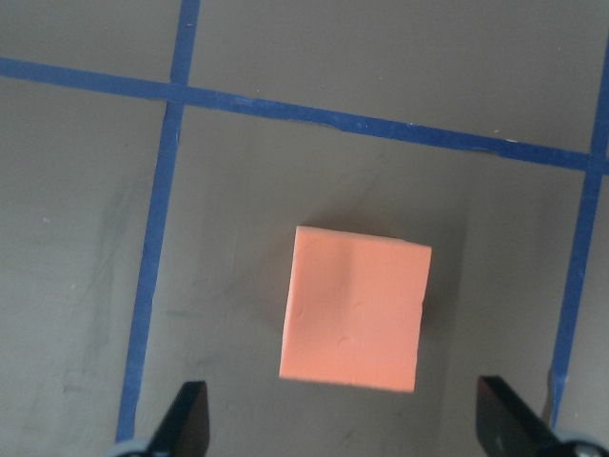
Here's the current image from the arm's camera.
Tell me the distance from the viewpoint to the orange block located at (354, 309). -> about 18.6 centimeters
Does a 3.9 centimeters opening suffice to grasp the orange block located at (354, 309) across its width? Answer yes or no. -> no
